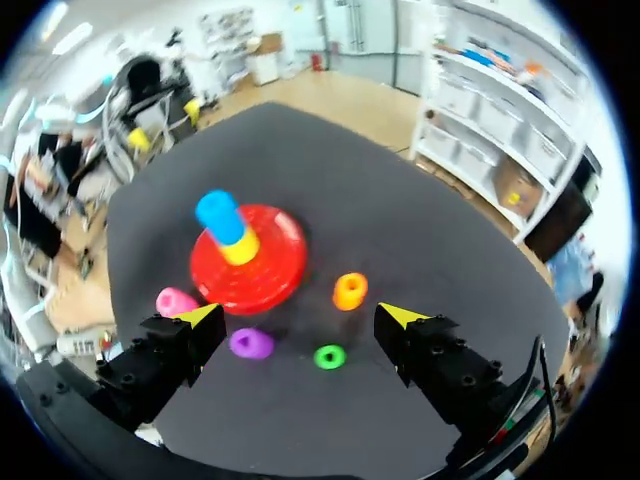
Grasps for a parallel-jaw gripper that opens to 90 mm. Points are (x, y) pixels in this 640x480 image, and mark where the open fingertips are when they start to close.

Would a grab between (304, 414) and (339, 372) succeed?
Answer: No

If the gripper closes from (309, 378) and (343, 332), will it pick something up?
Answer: Yes

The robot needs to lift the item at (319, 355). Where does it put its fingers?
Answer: [[326, 376], [333, 337]]

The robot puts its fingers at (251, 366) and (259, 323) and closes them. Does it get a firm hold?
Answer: Yes

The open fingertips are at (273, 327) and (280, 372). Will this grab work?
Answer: No

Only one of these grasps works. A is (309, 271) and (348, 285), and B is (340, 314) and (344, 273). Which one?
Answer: B

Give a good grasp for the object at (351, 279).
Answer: [[328, 288], [369, 301]]

